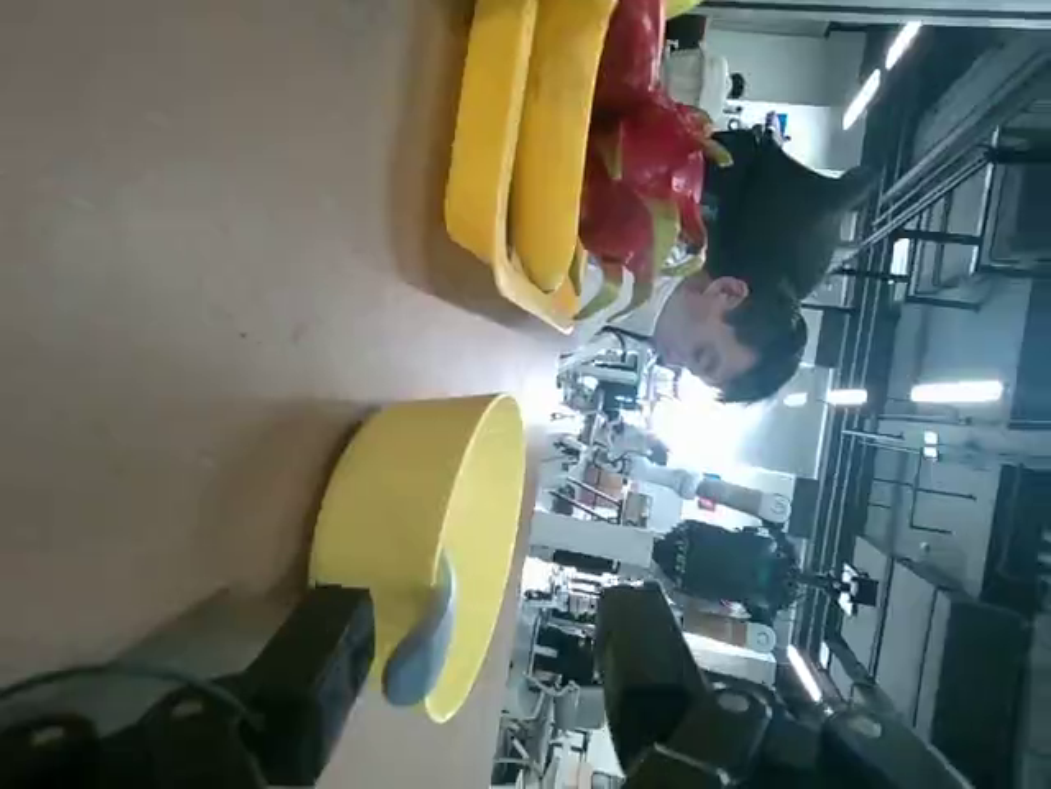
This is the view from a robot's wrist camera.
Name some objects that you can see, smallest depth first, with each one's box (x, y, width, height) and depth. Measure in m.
1. yellow bowl: [310, 394, 216, 328], 0.190 m
2. yellow tray: [445, 0, 171, 334], 0.295 m

